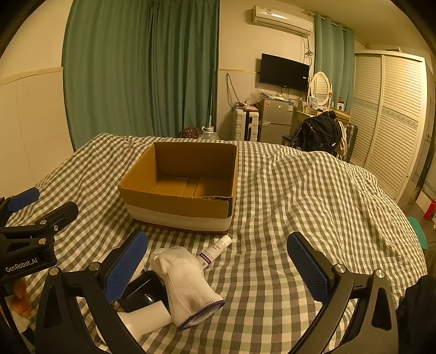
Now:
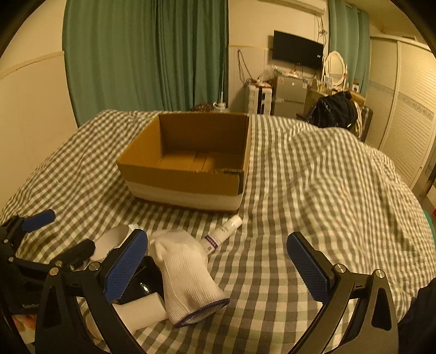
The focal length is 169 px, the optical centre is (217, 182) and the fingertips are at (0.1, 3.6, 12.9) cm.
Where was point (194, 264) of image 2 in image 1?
[193, 274]
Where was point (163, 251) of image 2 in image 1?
[167, 265]
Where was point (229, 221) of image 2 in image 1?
[219, 241]
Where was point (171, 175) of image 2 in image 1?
[169, 201]
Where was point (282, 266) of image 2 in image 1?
[267, 275]
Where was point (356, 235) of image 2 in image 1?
[335, 247]
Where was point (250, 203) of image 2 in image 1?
[238, 224]
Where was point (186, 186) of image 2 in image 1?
[182, 210]
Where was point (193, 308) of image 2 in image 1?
[195, 310]
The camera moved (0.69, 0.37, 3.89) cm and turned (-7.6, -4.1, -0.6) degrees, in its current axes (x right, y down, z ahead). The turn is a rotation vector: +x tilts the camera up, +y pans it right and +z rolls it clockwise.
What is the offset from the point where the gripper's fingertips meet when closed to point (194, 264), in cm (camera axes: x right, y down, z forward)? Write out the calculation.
In image 1: (193, 274)
Lens distortion: too large to triangulate
Estimated depth: about 14.7 cm
Right of the camera: about -2.2 cm
Down from the camera: about 7.9 cm
From the fingertips = (right, down, depth) - fingertips = (-2.2, 7.9, 14.7) - (0.1, 3.6, 12.9) = (-2.3, 4.3, 1.8) cm
Between the fingers? no
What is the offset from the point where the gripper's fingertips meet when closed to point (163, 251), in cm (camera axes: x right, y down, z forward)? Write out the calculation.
In image 1: (167, 265)
Lens distortion: noticeable, but triangulation still works here
Corrected for the turn = (167, 265) rotated by (7.6, 4.1, 0.6) degrees = (181, 237)
Disparity in x = 181 - 163 = 18 px
Pixels from centre = 181 - 217 = -36 px
Depth = (focal length * move right - pixels from centre * move ahead) / disparity = (169 * 0.69 - (-36) * 3.89) / 18 = (116.61 - (-140.04)) / 18 = 256.65 / 18 = 14.3 cm
Right of the camera: about -5.1 cm
Down from the camera: about 6.5 cm
From the fingertips = (right, down, depth) - fingertips = (-5.1, 6.5, 14.3) - (0.1, 3.6, 12.9) = (-5.2, 2.9, 1.4) cm
Between the fingers? no
